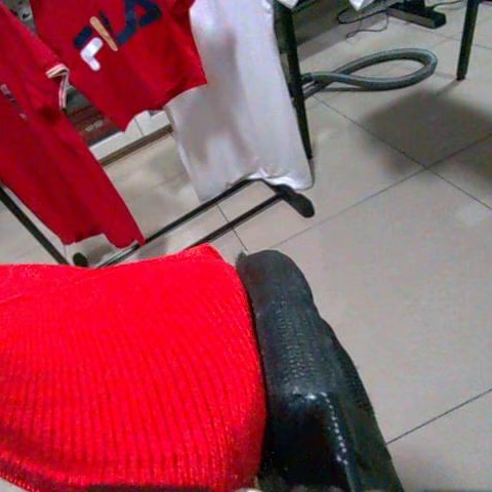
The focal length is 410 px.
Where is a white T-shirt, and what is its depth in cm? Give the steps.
Location: (235, 127)
Endpoints: (168, 113), (286, 86)
Apparent size = √((286 − 168)² + (113 − 86)²) = 121 px
Real size ≈ 29.4 cm
Depth = focal length × real size ÷ apparent size = 410 × 29.4 ÷ 121 = 99.6 cm
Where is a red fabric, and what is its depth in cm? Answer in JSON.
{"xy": [71, 378], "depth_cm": 6.3}
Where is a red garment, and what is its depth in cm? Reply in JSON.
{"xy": [130, 55], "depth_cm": 82.6}
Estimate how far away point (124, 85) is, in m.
0.875
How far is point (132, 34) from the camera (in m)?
0.806
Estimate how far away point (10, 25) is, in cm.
67.7
